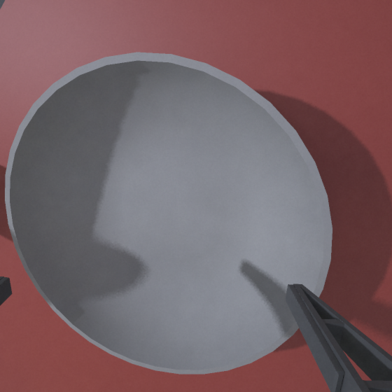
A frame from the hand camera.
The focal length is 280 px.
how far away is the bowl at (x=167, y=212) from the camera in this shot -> 16.9 cm.
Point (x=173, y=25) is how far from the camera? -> 14.2 cm.
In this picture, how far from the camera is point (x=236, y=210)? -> 15.8 cm.
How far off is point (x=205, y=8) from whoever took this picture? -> 13.6 cm.
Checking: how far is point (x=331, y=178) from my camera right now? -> 14.5 cm.
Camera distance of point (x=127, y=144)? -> 16.0 cm.
